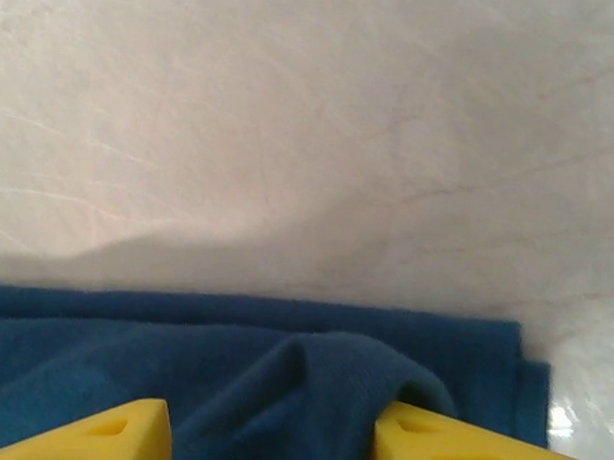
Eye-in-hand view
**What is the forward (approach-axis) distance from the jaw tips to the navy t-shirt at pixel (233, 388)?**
0.4 in

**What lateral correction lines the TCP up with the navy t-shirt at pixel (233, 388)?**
0.2 in left

